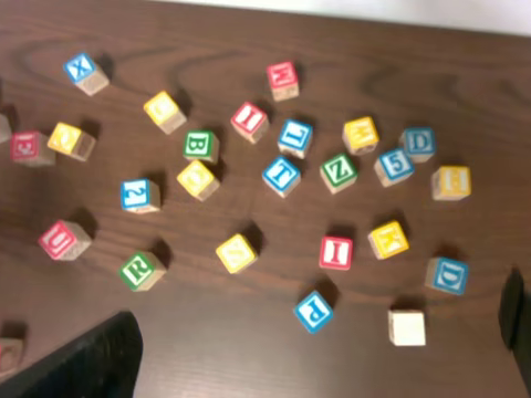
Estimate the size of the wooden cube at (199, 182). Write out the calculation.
Actual size ≈ 3.9 cm
Edge pixels: (185, 168), (211, 194)
Size in the image = sqrt((211 - 185)^2 + (194 - 168)^2) = 37 px
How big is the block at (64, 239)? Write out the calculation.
Actual size ≈ 3.9 cm
Edge pixels: (51, 227), (79, 254)
Size in the image = sqrt((79 - 51)^2 + (254 - 227)^2) = 39 px
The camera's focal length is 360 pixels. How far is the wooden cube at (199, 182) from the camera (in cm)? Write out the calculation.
Distance from the camera = focal length * actual size / size in the image = 360 * 3.9 / 37 = 37.9 cm
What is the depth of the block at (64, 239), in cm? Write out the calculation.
Distance from the camera = focal length * actual size / size in the image = 360 * 3.9 / 39 = 36.0 cm
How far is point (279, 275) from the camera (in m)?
0.392
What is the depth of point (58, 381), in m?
0.065
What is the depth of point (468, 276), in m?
0.390
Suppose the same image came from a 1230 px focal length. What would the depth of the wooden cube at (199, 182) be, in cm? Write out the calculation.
Distance from the camera = focal length * actual size / size in the image = 1230 * 3.9 / 37 = 129.6 cm
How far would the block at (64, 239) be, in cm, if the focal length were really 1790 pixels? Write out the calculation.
Distance from the camera = focal length * actual size / size in the image = 1790 * 3.9 / 39 = 179.0 cm
